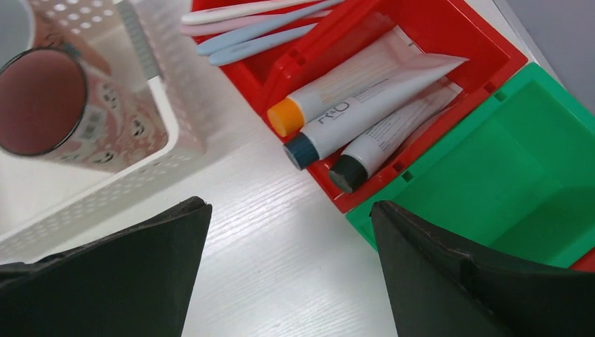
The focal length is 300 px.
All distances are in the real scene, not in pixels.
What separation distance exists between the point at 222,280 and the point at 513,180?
0.303 metres

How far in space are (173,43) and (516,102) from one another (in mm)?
348

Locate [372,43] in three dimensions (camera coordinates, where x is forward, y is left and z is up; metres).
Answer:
(0.294, -0.076, 0.121)

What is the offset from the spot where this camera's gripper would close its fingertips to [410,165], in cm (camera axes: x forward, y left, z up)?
(7.3, -8.7, 2.0)

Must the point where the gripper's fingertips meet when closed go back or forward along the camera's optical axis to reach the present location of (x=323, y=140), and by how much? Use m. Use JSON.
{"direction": "forward", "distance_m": 0.090}

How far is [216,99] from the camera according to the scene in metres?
0.333

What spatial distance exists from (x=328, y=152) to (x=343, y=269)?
12.7 cm

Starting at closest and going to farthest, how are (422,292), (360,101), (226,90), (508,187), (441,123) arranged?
(422,292), (441,123), (360,101), (508,187), (226,90)

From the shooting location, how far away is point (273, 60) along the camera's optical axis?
11.46 inches

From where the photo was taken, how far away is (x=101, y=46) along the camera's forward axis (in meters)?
0.354

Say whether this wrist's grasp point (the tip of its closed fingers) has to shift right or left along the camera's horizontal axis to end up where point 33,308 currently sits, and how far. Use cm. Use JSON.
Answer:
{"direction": "left", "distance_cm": 4.3}

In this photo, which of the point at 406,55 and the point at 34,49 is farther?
the point at 406,55

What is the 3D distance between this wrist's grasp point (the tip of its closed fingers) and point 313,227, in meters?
0.165

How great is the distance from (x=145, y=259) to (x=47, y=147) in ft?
0.639

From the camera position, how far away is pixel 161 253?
96 mm

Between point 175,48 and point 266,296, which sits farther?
point 175,48

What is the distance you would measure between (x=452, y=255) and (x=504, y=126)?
26.9 cm

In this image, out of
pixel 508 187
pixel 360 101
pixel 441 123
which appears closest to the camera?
pixel 441 123

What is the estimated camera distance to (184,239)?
4.56 inches

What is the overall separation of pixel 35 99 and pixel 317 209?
0.823 ft

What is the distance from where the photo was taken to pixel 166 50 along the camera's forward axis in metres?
0.345

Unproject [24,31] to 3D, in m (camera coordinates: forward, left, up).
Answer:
(0.250, 0.226, 0.113)

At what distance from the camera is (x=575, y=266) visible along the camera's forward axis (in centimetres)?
20.8

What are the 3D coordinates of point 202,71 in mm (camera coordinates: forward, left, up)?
(338, 104, 107)

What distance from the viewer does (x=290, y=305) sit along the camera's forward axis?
0.994ft

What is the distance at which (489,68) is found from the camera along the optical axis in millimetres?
245

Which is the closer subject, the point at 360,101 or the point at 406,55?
the point at 360,101
